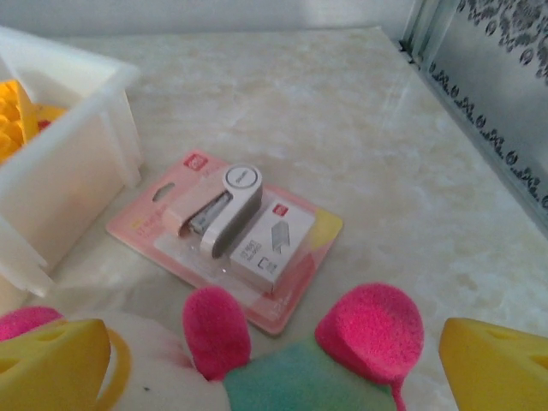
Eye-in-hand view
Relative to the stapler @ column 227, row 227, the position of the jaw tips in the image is lower.
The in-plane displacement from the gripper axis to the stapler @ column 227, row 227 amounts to 2.8 centimeters to the left and 2.5 centimeters down.
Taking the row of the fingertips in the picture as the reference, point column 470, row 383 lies below it.
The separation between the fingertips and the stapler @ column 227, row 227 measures 11.4 centimeters.
